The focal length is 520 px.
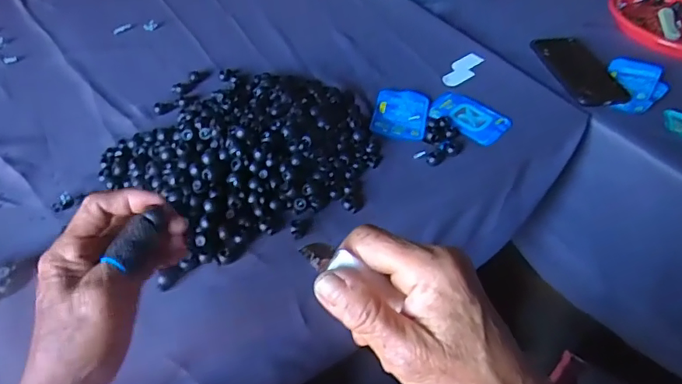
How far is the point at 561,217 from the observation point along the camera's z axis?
2.517 ft

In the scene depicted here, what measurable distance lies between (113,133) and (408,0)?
52.6 cm

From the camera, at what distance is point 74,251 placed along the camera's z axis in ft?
1.018

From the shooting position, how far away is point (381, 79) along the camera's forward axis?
69.1 cm

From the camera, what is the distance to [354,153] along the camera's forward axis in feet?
1.890

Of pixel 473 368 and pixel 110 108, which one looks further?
pixel 110 108

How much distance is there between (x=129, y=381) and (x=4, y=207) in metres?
0.224

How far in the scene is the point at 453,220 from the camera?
61.2 centimetres

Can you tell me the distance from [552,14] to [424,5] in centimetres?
21.5

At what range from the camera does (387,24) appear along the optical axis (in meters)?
0.790

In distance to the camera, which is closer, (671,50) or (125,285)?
(125,285)

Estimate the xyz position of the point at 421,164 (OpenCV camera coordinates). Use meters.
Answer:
(0.091, -0.031, 0.583)

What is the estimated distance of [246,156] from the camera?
0.521m

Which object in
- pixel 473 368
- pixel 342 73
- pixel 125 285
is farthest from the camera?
pixel 342 73

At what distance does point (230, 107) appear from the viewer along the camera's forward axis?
0.585 m

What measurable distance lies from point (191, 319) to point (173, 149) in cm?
17.1

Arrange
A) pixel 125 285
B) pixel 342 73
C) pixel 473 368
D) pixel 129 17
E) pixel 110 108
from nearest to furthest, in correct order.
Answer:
1. pixel 473 368
2. pixel 125 285
3. pixel 110 108
4. pixel 342 73
5. pixel 129 17

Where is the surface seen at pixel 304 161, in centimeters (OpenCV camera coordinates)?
(-3.8, -3.2, 53.6)

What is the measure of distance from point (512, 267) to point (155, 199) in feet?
2.541

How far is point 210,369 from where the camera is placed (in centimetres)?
48.5

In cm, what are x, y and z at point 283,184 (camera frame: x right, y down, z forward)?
(-5.8, -0.8, 52.0)

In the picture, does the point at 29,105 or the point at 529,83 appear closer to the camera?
the point at 29,105

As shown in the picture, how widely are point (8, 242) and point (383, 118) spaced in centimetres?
41.9
